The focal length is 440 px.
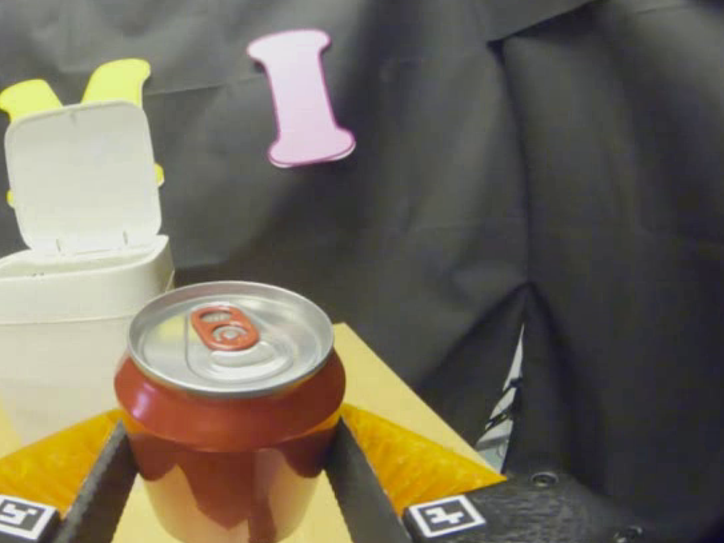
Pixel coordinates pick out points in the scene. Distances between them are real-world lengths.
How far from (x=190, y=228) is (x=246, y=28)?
0.473 meters

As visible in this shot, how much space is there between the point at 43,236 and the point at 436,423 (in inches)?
21.96

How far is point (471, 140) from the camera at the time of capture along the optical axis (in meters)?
0.807

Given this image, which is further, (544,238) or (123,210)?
(544,238)

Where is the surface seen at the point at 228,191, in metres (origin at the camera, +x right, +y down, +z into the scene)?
(-0.243, -0.167, 0.746)

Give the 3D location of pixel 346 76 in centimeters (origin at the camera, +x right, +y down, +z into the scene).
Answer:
(-1.1, -41.2, 73.5)

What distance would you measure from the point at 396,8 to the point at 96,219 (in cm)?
74.5

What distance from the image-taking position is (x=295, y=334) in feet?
0.379

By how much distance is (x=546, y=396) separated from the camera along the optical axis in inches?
34.15

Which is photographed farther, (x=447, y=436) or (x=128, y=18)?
(x=128, y=18)

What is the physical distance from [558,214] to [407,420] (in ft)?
1.676

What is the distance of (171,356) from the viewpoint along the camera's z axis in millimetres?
98

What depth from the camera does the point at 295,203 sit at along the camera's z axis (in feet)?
2.553

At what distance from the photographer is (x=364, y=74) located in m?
0.748

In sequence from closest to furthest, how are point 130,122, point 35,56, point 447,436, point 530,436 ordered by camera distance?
point 130,122 → point 447,436 → point 35,56 → point 530,436

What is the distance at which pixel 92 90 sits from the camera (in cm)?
63.7

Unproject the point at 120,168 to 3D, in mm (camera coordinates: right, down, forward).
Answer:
(-275, -133, 423)

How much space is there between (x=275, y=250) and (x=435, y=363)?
43.0 centimetres

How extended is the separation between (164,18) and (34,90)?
1.083ft

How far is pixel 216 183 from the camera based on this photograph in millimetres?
740

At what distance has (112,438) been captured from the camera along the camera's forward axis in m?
0.104

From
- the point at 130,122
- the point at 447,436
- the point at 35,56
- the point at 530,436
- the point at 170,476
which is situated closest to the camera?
the point at 170,476

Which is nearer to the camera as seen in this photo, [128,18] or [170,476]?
[170,476]
